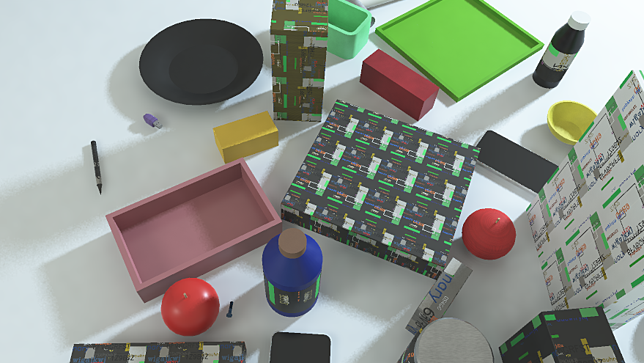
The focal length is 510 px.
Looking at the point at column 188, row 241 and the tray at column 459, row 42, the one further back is the tray at column 459, row 42.
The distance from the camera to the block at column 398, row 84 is eighty-one centimetres.
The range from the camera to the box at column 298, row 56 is seventy-one centimetres.
